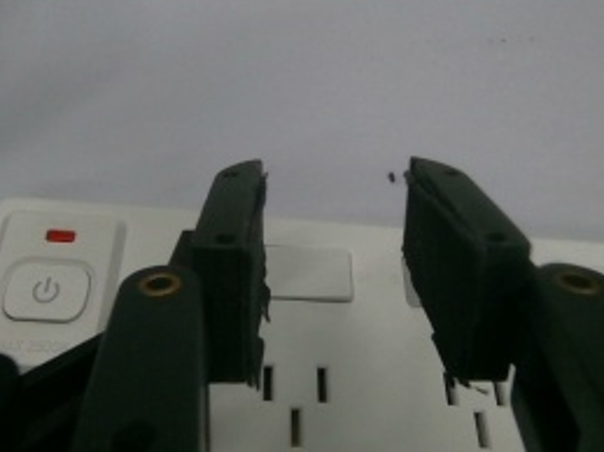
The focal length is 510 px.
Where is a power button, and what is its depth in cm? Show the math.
Location: (47, 292)
Opposite edges: (5, 291), (89, 291)
Apparent size = 89 − 5 = 84 px
True size ≈ 1.8 cm
Distance = focal length × true size / apparent size = 510 × 1.8 / 84 = 10.9 cm
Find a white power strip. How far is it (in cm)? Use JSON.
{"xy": [355, 397], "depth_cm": 11.7}
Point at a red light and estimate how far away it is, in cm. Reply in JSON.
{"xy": [57, 236], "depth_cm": 12.3}
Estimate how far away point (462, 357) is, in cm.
7.9
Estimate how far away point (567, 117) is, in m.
0.210
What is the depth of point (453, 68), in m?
0.214
